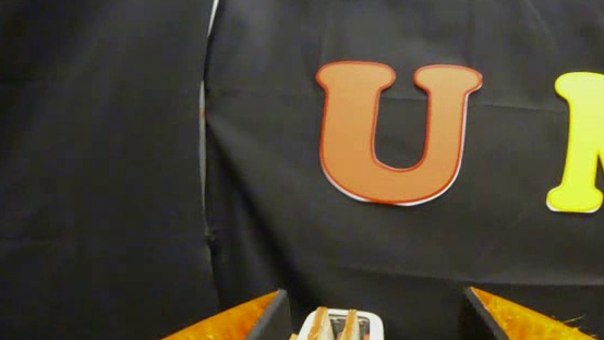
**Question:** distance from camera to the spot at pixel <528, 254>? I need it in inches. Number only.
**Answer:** 18.7

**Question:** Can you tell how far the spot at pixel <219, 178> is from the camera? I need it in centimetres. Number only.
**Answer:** 74.4

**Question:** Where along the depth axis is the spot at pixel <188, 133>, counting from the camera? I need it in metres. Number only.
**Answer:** 0.713

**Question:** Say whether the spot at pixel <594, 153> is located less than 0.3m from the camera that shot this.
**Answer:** nope

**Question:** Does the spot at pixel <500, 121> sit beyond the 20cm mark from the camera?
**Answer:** yep

